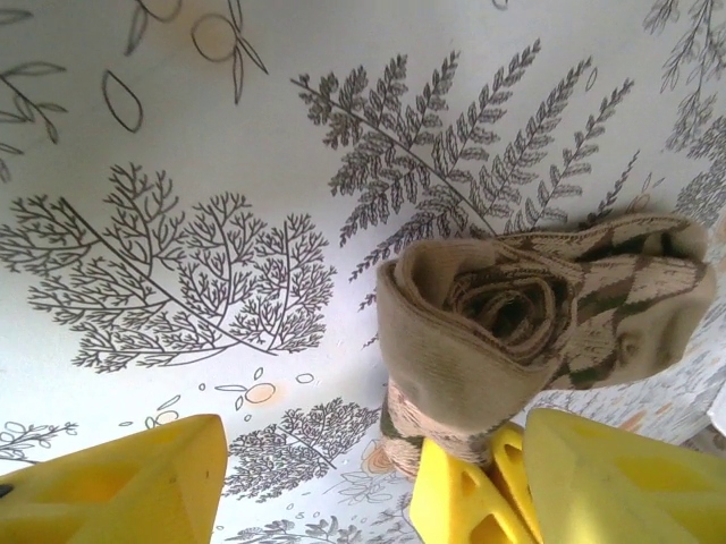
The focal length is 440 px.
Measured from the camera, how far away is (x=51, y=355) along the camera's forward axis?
0.092m

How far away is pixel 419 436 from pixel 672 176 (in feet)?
0.412

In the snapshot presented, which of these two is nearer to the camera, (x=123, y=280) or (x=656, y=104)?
(x=123, y=280)

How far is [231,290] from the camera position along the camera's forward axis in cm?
10.1

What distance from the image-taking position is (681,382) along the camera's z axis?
37.5 centimetres

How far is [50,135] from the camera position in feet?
0.220

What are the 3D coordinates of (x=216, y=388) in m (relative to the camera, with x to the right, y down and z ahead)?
(-0.041, 0.032, 0.121)

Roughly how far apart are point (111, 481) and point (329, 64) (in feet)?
0.265

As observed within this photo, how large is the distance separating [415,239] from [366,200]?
0.071ft

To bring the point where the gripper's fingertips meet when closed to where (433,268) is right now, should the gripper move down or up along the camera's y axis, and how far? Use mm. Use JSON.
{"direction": "up", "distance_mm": 35}

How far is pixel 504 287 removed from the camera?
12.4cm

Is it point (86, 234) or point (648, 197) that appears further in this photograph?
point (648, 197)

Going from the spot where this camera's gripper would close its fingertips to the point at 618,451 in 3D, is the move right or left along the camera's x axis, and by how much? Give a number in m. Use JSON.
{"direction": "right", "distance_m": 0.039}

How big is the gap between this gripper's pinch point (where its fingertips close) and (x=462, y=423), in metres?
0.022

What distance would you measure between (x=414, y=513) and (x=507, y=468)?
38mm

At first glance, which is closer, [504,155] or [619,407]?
[504,155]

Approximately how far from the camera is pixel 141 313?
9.5 cm

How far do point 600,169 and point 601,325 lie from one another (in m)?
0.055

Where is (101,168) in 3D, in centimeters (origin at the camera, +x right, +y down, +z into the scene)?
(-4.4, -1.7, 7.3)

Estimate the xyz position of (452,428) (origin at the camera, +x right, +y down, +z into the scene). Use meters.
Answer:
(0.021, 0.038, 0.106)

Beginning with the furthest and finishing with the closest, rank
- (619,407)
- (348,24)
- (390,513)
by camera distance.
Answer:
(619,407), (390,513), (348,24)

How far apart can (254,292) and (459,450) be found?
0.239ft

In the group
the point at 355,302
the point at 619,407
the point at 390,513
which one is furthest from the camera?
the point at 619,407

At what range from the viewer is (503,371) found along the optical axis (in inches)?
3.79

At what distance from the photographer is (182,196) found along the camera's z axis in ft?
0.269

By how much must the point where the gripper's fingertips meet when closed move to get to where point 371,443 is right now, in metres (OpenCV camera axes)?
(0.000, 0.038, 0.092)

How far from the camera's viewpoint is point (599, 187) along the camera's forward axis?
139 millimetres
